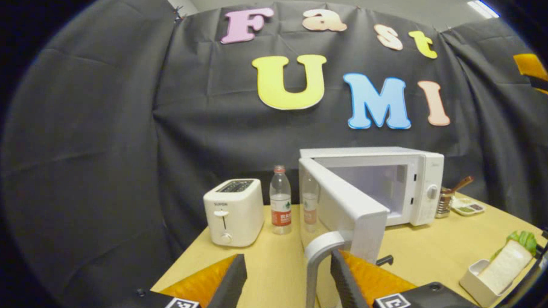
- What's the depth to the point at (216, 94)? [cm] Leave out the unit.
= 84.6
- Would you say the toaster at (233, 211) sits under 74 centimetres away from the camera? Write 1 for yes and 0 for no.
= 1
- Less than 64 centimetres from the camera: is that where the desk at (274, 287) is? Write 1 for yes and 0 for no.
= 1
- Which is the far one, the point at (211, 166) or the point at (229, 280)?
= point at (211, 166)
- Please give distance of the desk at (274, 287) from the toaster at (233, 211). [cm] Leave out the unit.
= 24.6
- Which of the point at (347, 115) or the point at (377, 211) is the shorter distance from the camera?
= point at (377, 211)
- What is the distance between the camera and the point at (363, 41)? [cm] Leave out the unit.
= 83.0
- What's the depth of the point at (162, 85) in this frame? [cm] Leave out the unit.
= 83.3
